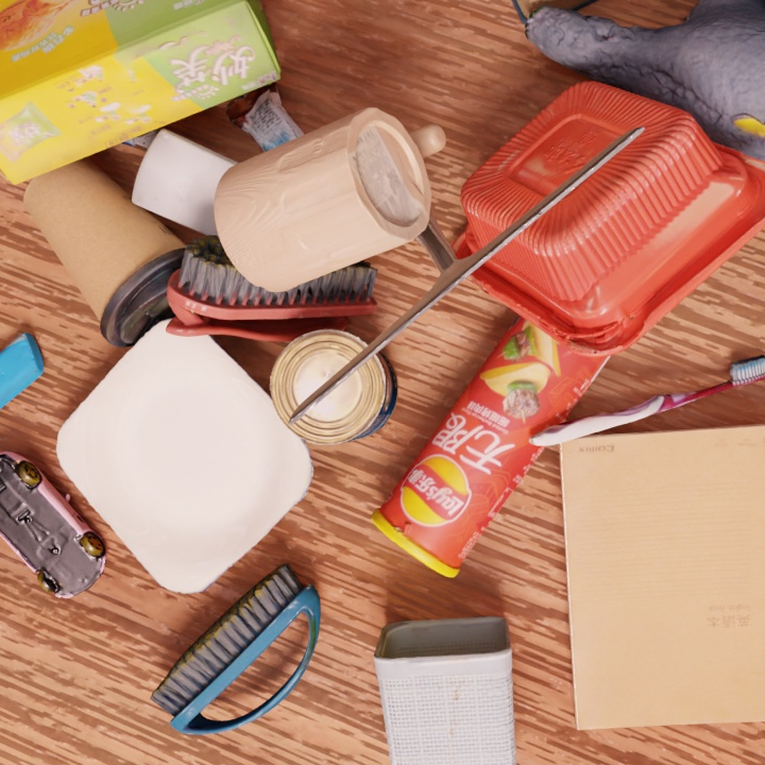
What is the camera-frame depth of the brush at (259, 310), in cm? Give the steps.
Edge pixels: (167, 286), (375, 303)
Actual span across the line of sight ~ 14.3 cm
Span in pixels = sqrt((375 - 167)**2 + (303 - 286)**2) = 209 px
Focal length ~ 970 px
Depth = focal length * actual span / span in pixels = 970 * 14.3 / 209 = 66.4 cm
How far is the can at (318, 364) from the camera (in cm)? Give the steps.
Edge pixels: (269, 388), (397, 389)
Actual span across the line of sight ~ 8.7 cm
Span in pixels = sqrt((397 - 269)**2 + (389 - 388)**2) = 128 px
Depth = focal length * actual span / span in pixels = 970 * 8.7 / 128 = 65.9 cm
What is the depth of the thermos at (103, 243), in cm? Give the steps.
Edge pixels: (66, 165), (160, 321)
Actual span across the line of sight ~ 13.1 cm
Span in pixels = sqrt((160 - 66)**2 + (321 - 165)**2) = 182 px
Depth = focal length * actual span / span in pixels = 970 * 13.1 / 182 = 69.8 cm
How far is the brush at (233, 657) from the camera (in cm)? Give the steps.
Edge pixels: (177, 730), (317, 591)
Actual span across the line of sight ~ 14.1 cm
Span in pixels = sqrt((317 - 177)**2 + (730 - 591)**2) = 197 px
Depth = focal length * actual span / span in pixels = 970 * 14.1 / 197 = 69.4 cm
